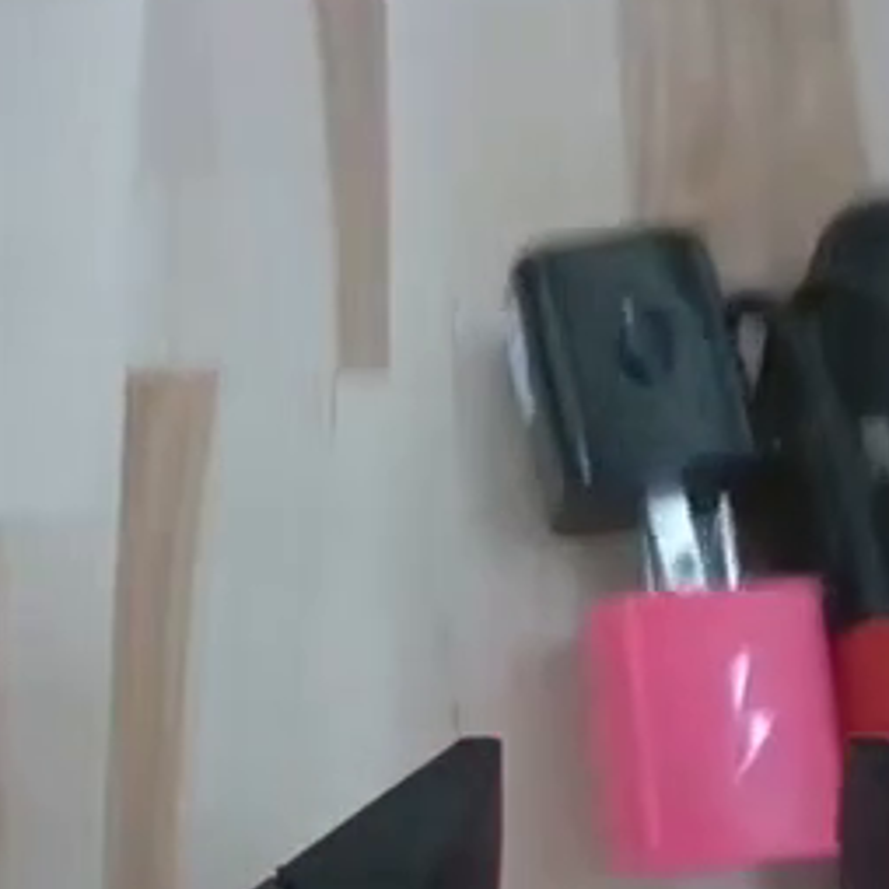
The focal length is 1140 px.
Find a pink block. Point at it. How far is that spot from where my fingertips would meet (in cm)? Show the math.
Where the fingertips would meet: pixel (675, 778), depth ~ 10.9 cm
Pink block: pixel (712, 726), depth ~ 15.4 cm
Ahead = object depth - fingertip depth = 15.4 - 10.9 = 4.5 cm
Right of the fingertips ~ 0.9 cm
Down from the fingertips ~ 0.1 cm
Straight-line distance = sqrt(ahead**2 + right**2 + down**2) = sqrt(4.5**2 + 0.9**2 + 0.1**2) = 4.6 cm
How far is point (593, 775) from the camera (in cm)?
18.6
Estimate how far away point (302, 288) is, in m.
0.20
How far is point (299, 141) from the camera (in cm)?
20.5
